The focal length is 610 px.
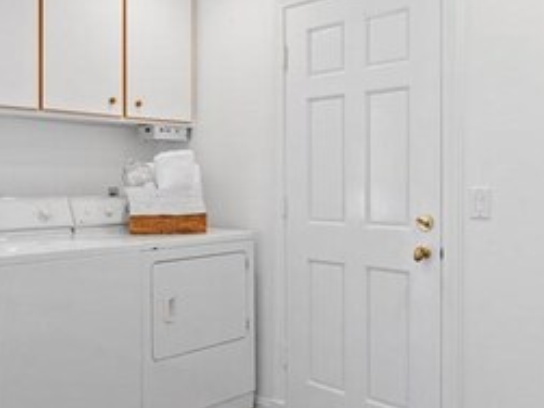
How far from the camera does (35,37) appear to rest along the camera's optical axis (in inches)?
101

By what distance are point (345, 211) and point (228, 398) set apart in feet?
3.52

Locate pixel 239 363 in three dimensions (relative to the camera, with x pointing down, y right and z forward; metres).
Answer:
(0.78, -0.18, 3.06)

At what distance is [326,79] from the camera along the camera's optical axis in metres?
2.86

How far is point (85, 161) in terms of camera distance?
3.14 metres

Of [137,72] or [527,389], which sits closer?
[527,389]

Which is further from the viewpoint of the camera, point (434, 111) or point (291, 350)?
point (291, 350)

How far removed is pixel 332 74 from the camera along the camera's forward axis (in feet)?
9.33

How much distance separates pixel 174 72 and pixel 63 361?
1.65 meters

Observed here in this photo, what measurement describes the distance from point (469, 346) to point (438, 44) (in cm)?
117

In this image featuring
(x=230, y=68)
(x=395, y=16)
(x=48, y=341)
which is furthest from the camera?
(x=230, y=68)

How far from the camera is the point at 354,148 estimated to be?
2.79 meters

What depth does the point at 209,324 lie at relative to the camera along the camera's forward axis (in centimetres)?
288

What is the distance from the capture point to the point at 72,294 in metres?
2.30

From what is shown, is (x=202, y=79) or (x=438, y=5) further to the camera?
(x=202, y=79)

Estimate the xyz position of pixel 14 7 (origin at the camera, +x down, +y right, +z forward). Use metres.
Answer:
(-0.86, -1.13, 2.48)

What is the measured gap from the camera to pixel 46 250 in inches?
87.9

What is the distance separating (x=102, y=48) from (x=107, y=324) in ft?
4.37

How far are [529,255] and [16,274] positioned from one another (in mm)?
1831

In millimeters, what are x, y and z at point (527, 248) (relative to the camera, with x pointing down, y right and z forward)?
(150, 871, 2335)

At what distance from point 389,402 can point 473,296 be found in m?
0.62

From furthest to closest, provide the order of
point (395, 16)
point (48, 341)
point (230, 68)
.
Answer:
point (230, 68), point (395, 16), point (48, 341)

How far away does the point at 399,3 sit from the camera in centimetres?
261
